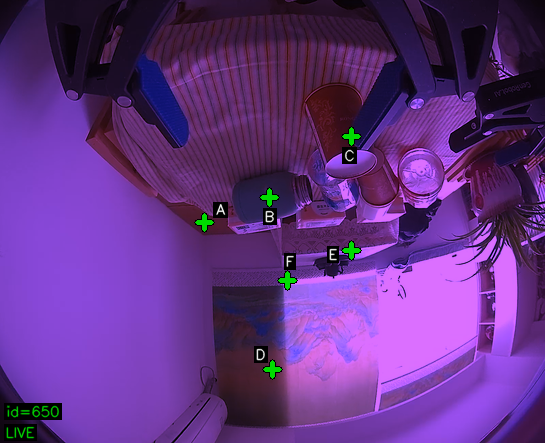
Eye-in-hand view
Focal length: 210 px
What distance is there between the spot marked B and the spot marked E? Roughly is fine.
about 98 cm
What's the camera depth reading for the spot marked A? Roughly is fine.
about 159 cm
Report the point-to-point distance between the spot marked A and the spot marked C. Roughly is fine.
about 155 cm
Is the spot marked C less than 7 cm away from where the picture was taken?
no
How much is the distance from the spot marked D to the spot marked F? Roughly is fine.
about 84 cm
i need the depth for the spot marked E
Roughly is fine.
about 114 cm
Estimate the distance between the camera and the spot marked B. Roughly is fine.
about 32 cm
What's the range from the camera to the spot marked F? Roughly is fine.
about 171 cm
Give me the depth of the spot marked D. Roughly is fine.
about 140 cm
